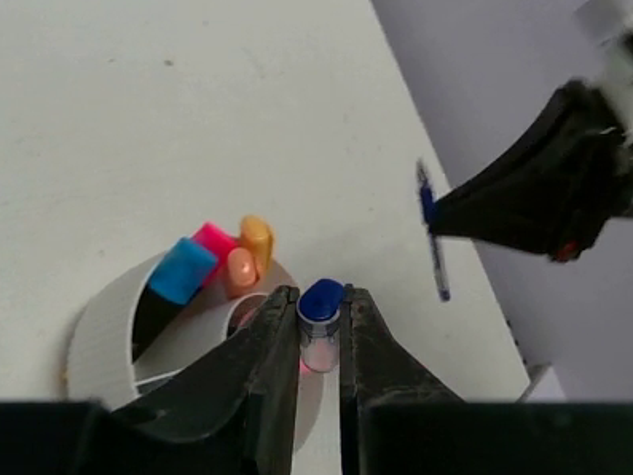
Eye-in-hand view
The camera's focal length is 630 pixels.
Is the point at <298, 466> less than 920 millimetres out from the lens?
=> yep
Answer this for the image: the point at <401, 231> closer to the camera than the point at <238, 145>?
=> nope
Which lies at the greater depth: the point at <597, 190> or the point at <442, 364>?
=> the point at <442, 364>
